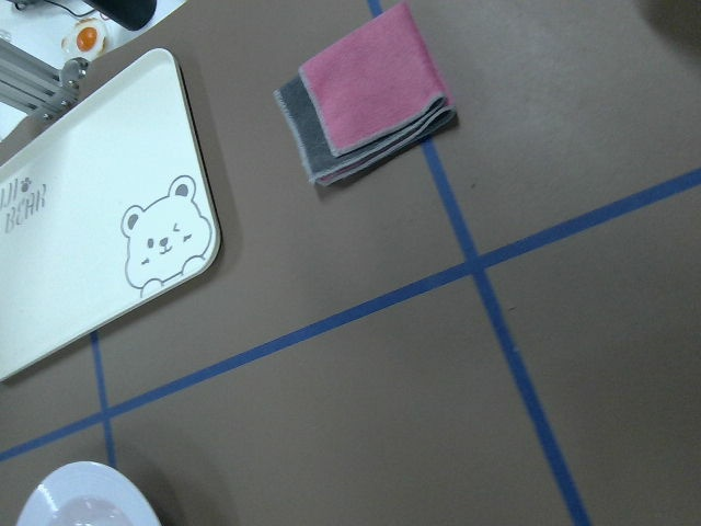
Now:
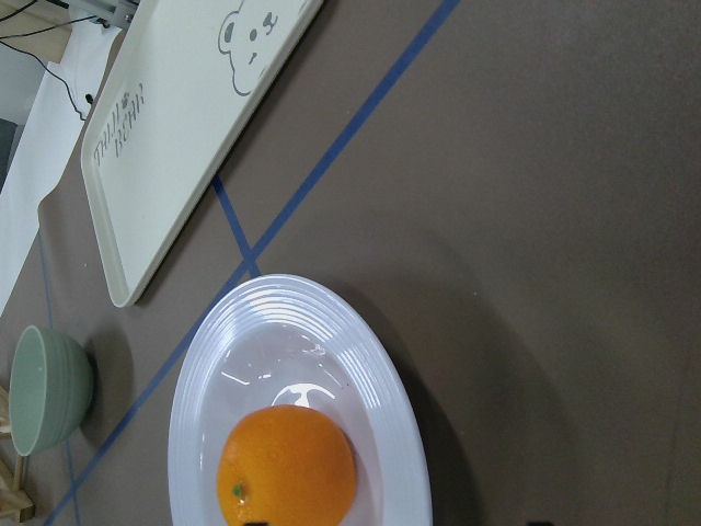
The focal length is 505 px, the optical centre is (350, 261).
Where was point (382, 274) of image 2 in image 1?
[185, 489]
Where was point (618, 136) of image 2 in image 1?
[316, 497]
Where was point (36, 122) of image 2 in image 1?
out of view
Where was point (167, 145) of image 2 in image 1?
[56, 266]
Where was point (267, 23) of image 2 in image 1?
[163, 244]
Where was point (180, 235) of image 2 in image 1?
[49, 352]
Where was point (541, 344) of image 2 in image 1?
out of view
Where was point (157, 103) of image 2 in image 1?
[56, 219]
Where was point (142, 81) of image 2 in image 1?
[47, 185]
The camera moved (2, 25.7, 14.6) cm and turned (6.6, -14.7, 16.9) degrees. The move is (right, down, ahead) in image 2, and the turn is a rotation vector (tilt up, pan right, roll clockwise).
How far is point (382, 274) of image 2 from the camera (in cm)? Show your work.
Match in image 1: (185, 489)
Lens distortion: small
Without the rotation = (185, 489) rotated by (-6.6, 14.7, -16.9) degrees = (395, 575)
Shift in y = 575 − 274 = 301 px
Pixels from centre = 575 − 261 = 314 px
Depth = (focal length × move down − pixels from centre × move ahead) / shift = (505 × 25.7 − 314 × 14.6) / 301 = (12978.5 − 4584.4) / 301 = 8394.1 / 301 = 27.9 cm
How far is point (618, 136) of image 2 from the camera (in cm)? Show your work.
Match in image 1: (316, 497)
Lens distortion: small
Without the rotation = (316, 497) rotated by (-6.6, 14.7, -16.9) degrees = (534, 561)
Shift in y = 561 − 136 = 425 px
Pixels from centre = 561 − 261 = 300 px
Depth = (focal length × move down − pixels from centre × move ahead) / shift = (505 × 25.7 − 300 × 14.6) / 425 = (12978.5 − 4380) / 425 = 8598.5 / 425 = 20.2 cm
